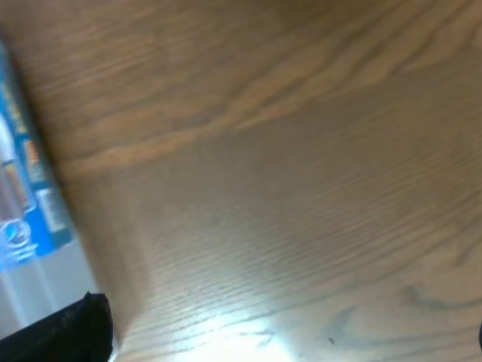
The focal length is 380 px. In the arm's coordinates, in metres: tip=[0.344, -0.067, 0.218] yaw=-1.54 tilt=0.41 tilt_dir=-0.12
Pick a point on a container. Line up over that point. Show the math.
Container: pixel (10, 271)
Spot straight below the gripper: (279, 224)
Gap right in the picture: about -0.190 m
Gap up in the picture: about -0.027 m
Picture right, in the arm's axes = (cos(yaw), sin(yaw)) = (cos(-1.54), sin(-1.54)) = (0.031, -1.000)
Picture up, in the arm's axes = (-sin(yaw), cos(yaw)) = (1.000, 0.031)
Move = gap right * picture right + gap up * picture up = -0.190 * (0.031, -1.000) + (-0.027) * (1.000, 0.031) = (-0.033, 0.189) m
New position = tip + move = (0.344, -0.067) + (-0.033, 0.189) = (0.311, 0.122) m
Length of the move = sqrt((-0.033)^2 + 0.189^2) = 0.192 m
Lined up before the move (within 0.02 m)? 0.192 >= 0.02, so no
